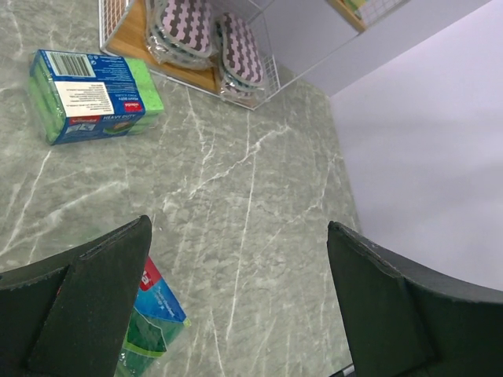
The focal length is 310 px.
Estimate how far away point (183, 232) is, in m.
0.420
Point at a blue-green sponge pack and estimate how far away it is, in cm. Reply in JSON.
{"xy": [88, 96], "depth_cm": 31.3}
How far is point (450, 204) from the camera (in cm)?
70.5
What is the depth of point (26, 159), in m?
0.314
